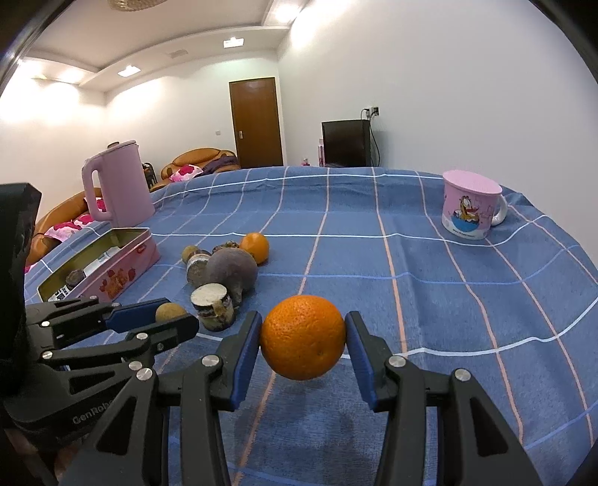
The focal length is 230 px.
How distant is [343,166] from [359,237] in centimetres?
174.1

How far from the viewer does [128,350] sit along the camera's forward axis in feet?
0.273

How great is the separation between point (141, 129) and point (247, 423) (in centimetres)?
490.2

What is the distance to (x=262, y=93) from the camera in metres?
3.555

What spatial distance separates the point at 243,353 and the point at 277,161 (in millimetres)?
4691

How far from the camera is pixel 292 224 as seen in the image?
0.354 metres

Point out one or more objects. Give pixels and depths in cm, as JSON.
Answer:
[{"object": "pebbled orange", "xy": [303, 337], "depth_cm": 10.1}]

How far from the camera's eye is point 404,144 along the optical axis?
4.074ft

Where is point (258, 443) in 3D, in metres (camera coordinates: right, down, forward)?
(-0.025, 0.108, 0.099)

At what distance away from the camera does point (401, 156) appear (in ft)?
4.301

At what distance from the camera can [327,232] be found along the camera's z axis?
0.320 metres

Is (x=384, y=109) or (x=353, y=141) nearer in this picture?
(x=384, y=109)

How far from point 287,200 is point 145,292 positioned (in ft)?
0.980

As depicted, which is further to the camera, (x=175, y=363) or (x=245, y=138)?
(x=245, y=138)

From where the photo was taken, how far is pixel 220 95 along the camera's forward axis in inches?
130.65

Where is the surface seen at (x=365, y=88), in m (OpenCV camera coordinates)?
(0.502, -1.328, 1.392)

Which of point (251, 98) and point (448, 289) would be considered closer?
point (448, 289)

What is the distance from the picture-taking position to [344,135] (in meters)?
1.676
